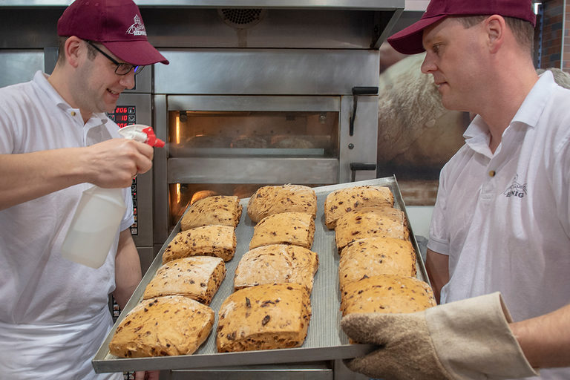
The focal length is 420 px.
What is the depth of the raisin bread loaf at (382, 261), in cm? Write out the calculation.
Edge pixels: (338, 268), (415, 253)
True span ≈ 27.6 cm
Span in the image = √((415 − 338)² + (268 − 253)²) = 78 px
Distance from the camera = focal length × true span ÷ span in the image = 420 × 27.6 ÷ 78 = 148.6 cm
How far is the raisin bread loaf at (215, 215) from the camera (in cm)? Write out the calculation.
Edge pixels: (184, 214), (242, 211)
True span ≈ 27.6 cm
Span in the image = √((242 − 184)² + (214 − 211)²) = 58 px
Distance from the camera = focal length × true span ÷ span in the image = 420 × 27.6 ÷ 58 = 199.9 cm
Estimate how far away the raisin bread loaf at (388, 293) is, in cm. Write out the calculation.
Edge pixels: (341, 297), (433, 293)
True span ≈ 27.1 cm
Span in the image = √((433 − 341)² + (297 − 293)²) = 92 px
Distance from the camera = focal length × true span ÷ span in the image = 420 × 27.1 ÷ 92 = 123.7 cm
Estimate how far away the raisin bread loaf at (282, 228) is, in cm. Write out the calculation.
Edge pixels: (253, 231), (314, 230)
True span ≈ 26.0 cm
Span in the image = √((314 − 253)² + (231 − 230)²) = 61 px
Distance from the camera = focal length × true span ÷ span in the image = 420 × 26.0 ÷ 61 = 179.0 cm
